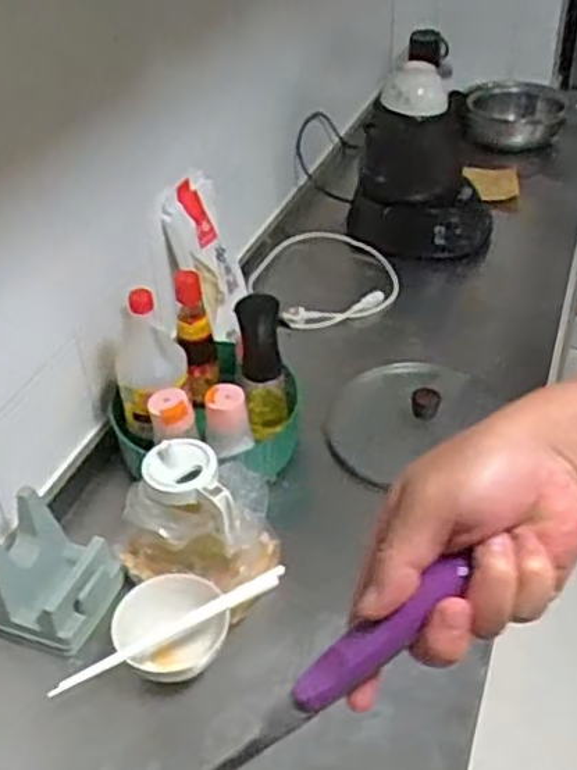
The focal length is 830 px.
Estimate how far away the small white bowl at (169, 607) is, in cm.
87.4
